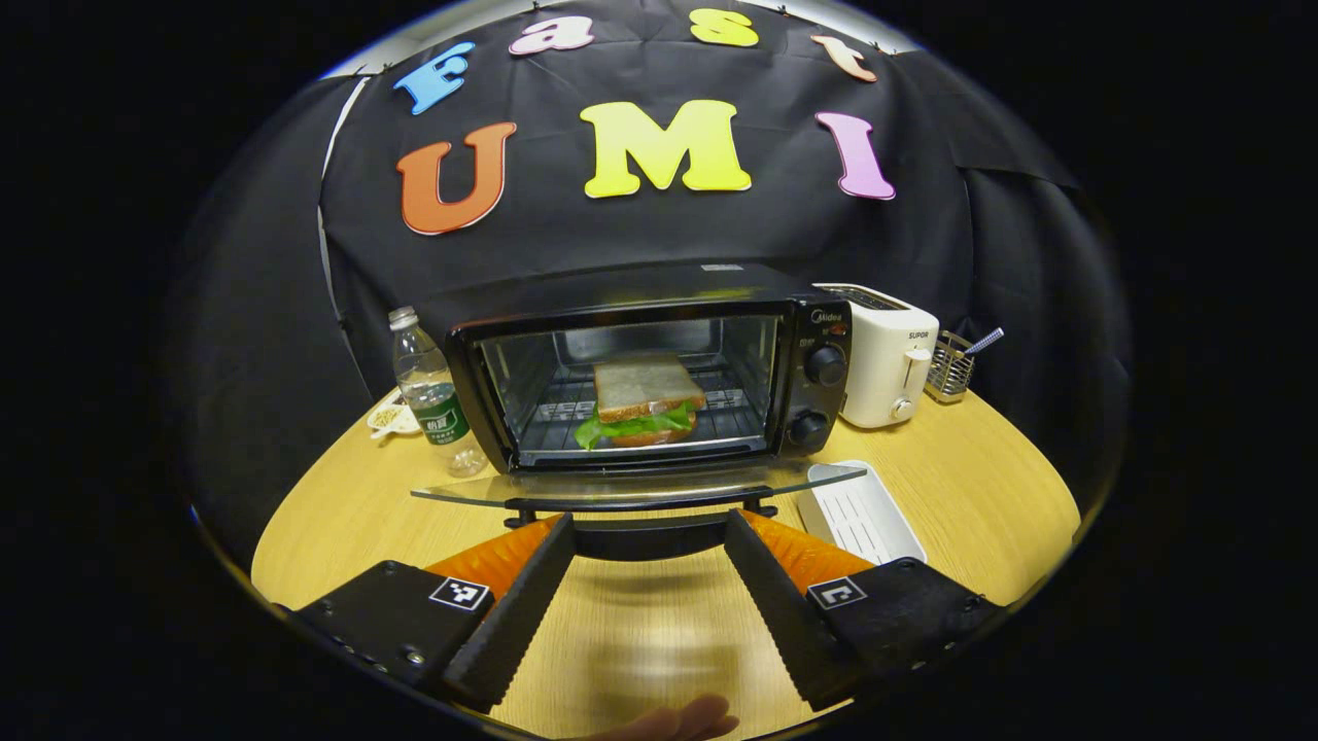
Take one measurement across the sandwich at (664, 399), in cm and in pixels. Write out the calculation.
Actual span ≈ 9.6 cm
Opposite edges: (595, 405), (705, 396)
Span in the image = √((705 - 595)² + (405 - 396)²) = 110 px
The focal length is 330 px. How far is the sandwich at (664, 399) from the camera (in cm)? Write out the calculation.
Depth = focal length · actual span / span in the image = 330 · 9.6 / 110 = 28.8 cm
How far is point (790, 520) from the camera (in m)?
0.243
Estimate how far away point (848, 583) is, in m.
0.064
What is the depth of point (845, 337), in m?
0.223
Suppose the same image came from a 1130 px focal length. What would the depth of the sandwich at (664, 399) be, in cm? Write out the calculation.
Depth = focal length · actual span / span in the image = 1130 · 9.6 / 110 = 98.6 cm
